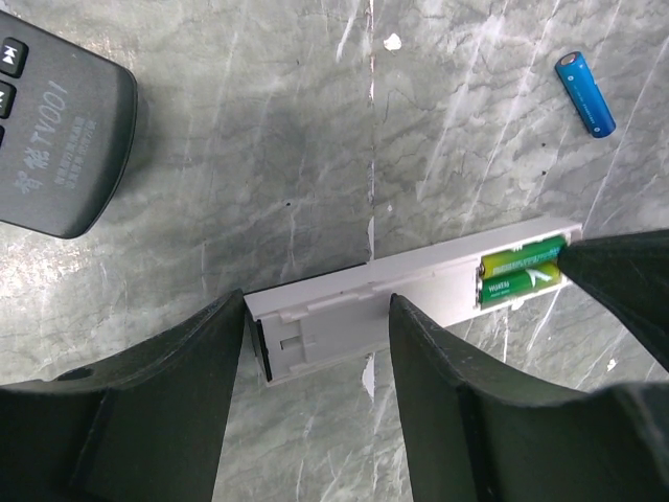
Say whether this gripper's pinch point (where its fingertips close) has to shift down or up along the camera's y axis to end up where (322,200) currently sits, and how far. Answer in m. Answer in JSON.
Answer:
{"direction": "up", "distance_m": 0.038}

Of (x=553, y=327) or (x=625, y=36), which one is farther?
(x=553, y=327)

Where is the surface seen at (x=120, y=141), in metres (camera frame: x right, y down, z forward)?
(-0.054, -0.029, 0.104)

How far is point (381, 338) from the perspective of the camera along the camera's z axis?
0.157m

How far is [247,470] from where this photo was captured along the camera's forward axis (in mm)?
179

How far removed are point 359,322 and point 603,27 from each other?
0.172 m

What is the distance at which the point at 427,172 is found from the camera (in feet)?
0.555

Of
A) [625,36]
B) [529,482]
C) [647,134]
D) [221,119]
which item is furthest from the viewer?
[647,134]

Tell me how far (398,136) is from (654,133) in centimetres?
15.6

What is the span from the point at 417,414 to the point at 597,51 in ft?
0.608

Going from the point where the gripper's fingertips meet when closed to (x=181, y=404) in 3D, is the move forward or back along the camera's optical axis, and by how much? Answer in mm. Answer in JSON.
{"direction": "back", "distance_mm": 61}

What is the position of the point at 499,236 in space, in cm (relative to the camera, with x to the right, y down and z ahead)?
(7.3, -0.7, 17.9)

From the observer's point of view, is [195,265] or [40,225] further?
[195,265]

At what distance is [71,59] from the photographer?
9.5 centimetres

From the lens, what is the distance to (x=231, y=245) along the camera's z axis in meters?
0.148

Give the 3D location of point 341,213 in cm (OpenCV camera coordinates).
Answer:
(0.3, -1.6, 16.0)

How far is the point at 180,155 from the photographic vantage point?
13.3cm

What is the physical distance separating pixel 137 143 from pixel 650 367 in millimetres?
341

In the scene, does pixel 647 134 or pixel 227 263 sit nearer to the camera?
pixel 227 263

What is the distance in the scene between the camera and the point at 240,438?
17.3 centimetres

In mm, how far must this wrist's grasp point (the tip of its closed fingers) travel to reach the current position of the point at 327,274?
16

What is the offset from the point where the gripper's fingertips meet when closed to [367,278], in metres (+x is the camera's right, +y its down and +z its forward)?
(0.019, -0.008, 0.006)

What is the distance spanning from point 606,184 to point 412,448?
18.4cm

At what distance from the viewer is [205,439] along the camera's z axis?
10.4 cm

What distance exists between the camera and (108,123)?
10.1 cm

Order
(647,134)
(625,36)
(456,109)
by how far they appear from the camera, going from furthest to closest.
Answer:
(647,134)
(625,36)
(456,109)
